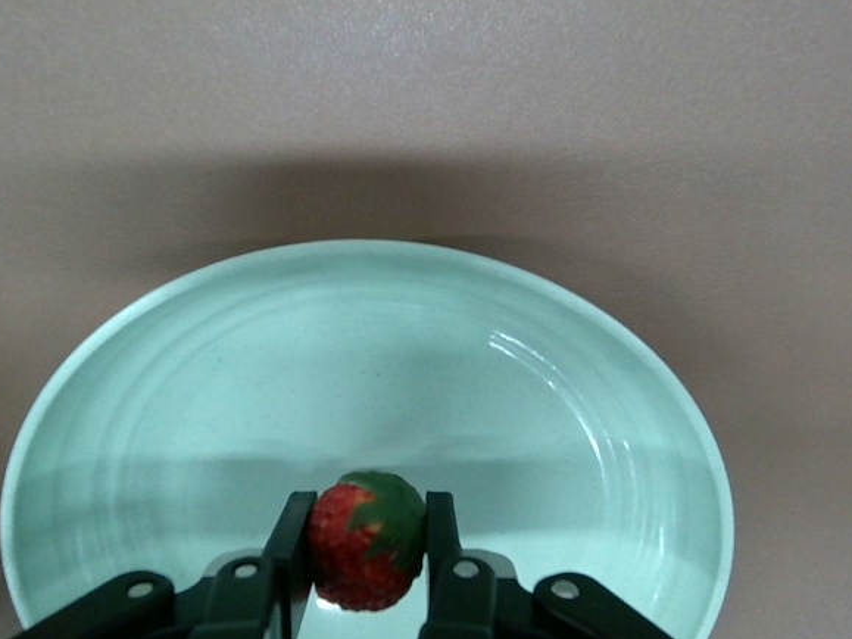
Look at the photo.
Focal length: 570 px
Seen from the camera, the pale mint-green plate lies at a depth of 16.0 centimeters.
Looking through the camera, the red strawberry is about 12.8 centimeters away.
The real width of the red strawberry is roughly 2.8 centimeters.
